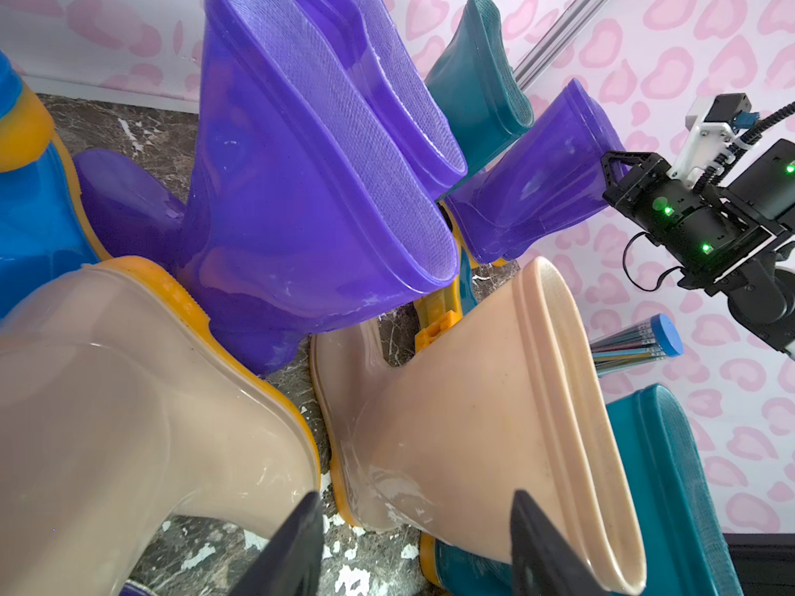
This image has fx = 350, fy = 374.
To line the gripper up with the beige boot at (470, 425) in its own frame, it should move 35mm right and 72mm down.
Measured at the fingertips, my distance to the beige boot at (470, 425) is 131mm.
